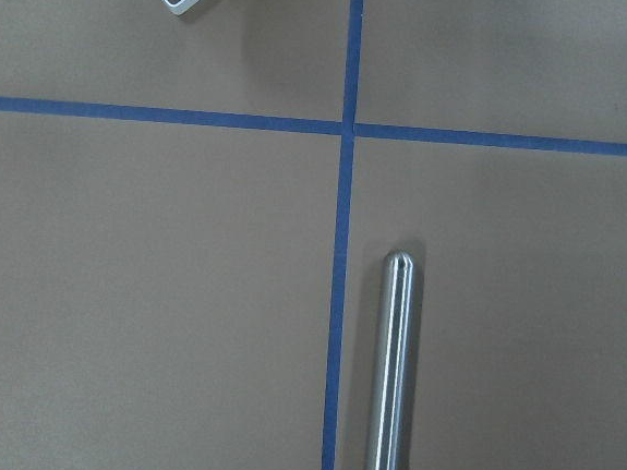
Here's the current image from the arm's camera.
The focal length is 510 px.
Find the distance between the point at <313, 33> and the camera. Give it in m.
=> The point at <313, 33> sits about 0.371 metres away.
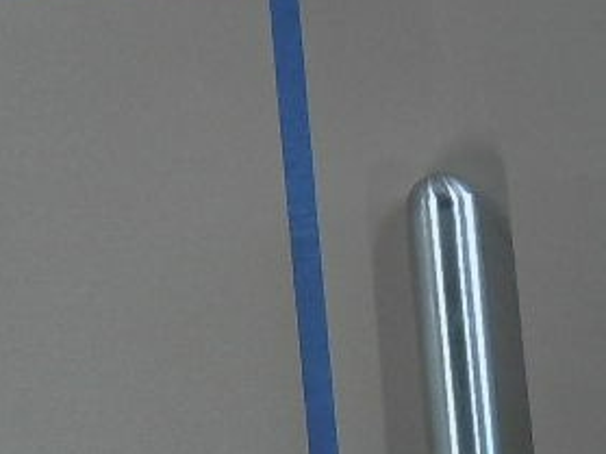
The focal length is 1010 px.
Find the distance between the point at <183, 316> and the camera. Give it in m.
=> The point at <183, 316> sits about 0.344 metres away.
